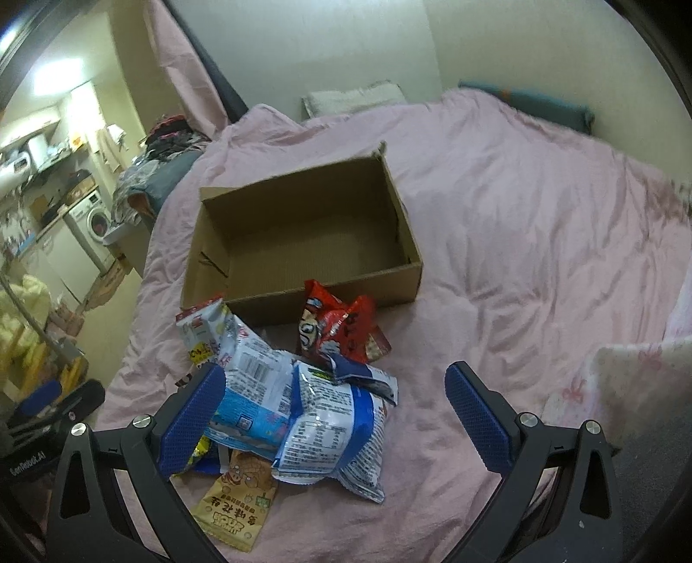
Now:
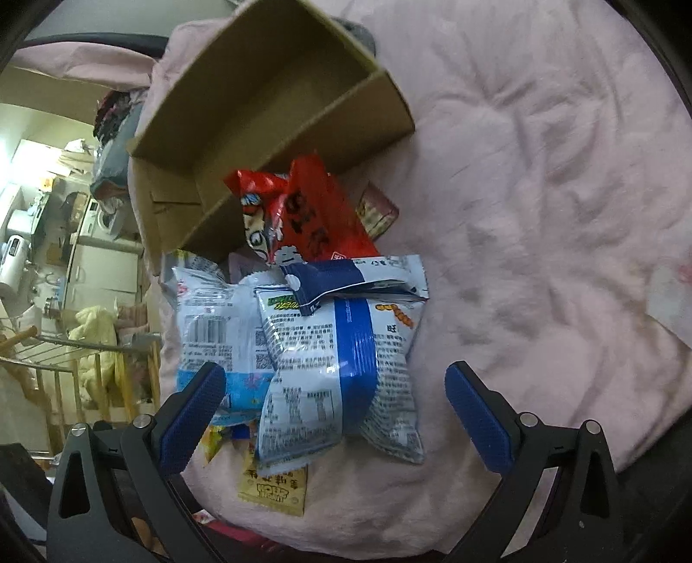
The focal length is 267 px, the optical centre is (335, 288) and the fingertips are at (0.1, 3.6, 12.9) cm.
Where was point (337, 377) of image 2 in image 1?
[352, 422]
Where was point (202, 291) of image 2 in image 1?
[258, 342]
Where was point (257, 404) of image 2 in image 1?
[269, 435]
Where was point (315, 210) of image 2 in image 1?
[357, 328]
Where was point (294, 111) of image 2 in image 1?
[335, 253]
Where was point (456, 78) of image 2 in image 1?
[453, 274]
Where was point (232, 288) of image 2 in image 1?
[275, 351]
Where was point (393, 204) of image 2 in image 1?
[389, 343]
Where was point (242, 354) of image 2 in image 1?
[272, 396]
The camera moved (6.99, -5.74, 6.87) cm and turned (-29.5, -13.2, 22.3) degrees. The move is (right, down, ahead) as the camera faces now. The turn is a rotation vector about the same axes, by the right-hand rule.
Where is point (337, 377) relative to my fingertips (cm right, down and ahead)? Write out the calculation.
Match in image 1: (352, 422)
Lens distortion: too large to triangulate
Estimated depth ~ 11.9 cm
Right of the camera = (x - centre x) * depth / focal length = (337 - 335) * 11.9 / 267 = 0.1 cm
Down from the camera = (y - centre y) * depth / focal length = (377 - 288) * 11.9 / 267 = 4.0 cm
Offset = (right, down, depth) - fingertips = (0.1, 4.0, 11.9) - (0.1, 3.6, 12.9) = (0.0, 0.4, -1.0) cm
Is that point where the fingertips would close? yes
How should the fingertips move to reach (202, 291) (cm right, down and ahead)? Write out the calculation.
Match in image 1: (258, 342)
Lens distortion: too large to triangulate
Estimated depth ~ 15.6 cm
Right of the camera ~ -8.5 cm
Down from the camera ~ 0.2 cm
Offset = (right, down, depth) - fingertips = (-8.5, 0.2, 15.6) - (0.1, 3.6, 12.9) = (-8.6, -3.4, 2.7) cm
Is that point where the fingertips would close? no
